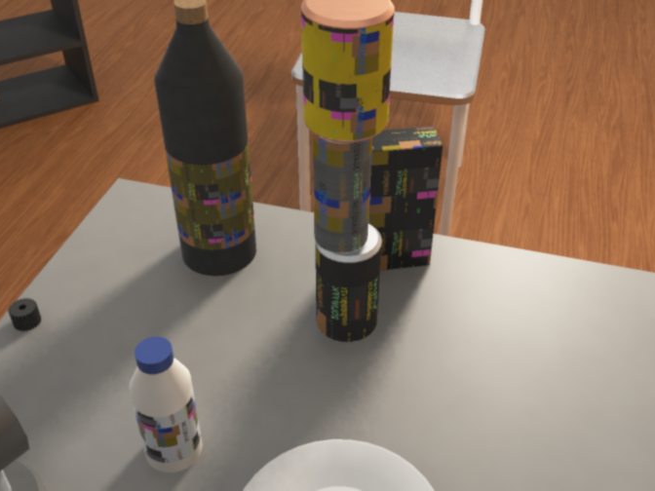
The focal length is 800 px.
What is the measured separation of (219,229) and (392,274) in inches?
8.08

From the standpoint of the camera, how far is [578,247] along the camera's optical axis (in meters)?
2.128

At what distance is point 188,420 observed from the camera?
70.3 cm

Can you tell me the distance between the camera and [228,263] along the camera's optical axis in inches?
36.36

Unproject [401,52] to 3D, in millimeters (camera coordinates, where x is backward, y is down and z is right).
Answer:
(-1994, -483, 184)

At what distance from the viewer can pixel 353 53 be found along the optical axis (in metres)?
0.623

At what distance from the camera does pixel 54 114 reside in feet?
8.648

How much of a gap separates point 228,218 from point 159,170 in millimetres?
1574

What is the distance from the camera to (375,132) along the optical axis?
26.76 inches

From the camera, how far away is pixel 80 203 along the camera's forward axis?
89.71 inches

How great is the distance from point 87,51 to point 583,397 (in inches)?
86.35

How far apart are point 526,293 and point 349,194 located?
0.968ft

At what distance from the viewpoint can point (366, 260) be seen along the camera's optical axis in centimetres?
77.7

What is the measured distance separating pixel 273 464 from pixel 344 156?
28.0 centimetres

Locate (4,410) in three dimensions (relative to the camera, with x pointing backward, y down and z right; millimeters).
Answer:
(-603, 121, -237)

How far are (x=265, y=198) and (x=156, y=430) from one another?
163.0cm

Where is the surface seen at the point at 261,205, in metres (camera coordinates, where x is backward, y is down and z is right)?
(-1.034, -0.052, -0.084)

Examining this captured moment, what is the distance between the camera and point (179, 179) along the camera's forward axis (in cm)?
85.5
